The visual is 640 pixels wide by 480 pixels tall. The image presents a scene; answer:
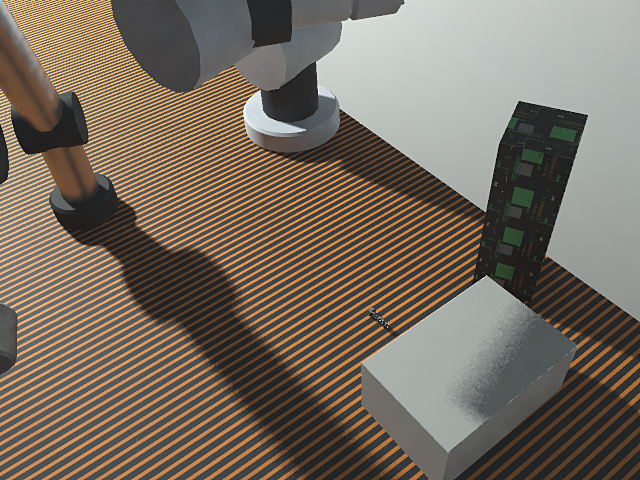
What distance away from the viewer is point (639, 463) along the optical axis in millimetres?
561

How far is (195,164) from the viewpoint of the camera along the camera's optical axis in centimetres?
89.5

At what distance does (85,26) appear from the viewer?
121.3 cm

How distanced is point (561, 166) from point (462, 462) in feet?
0.903

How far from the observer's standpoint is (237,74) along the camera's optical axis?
41.74 inches

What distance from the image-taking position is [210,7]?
1.631 ft

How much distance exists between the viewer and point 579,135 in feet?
1.879

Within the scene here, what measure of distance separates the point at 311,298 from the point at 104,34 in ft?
2.527

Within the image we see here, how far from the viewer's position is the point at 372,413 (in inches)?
23.64

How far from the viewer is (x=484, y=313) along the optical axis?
59.2 centimetres

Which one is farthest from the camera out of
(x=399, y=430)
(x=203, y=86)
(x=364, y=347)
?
(x=203, y=86)

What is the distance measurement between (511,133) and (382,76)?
0.864 m

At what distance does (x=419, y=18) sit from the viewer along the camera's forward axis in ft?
3.982

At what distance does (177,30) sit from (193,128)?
463 mm

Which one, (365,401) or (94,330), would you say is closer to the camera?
(365,401)

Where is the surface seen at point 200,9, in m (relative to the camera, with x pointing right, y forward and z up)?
(-0.094, 0.492, 0.182)

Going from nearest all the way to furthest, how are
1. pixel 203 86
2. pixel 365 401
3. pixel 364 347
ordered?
pixel 365 401
pixel 364 347
pixel 203 86

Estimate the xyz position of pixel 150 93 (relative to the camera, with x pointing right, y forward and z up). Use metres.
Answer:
(-0.280, 1.033, 0.242)

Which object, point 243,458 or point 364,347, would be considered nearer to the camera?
point 243,458

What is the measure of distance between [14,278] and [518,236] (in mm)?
588

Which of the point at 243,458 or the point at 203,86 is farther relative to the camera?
the point at 203,86

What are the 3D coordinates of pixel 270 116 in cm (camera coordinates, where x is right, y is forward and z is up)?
(-7.2, 90.2, 17.9)

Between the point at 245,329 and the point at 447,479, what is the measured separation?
264 mm
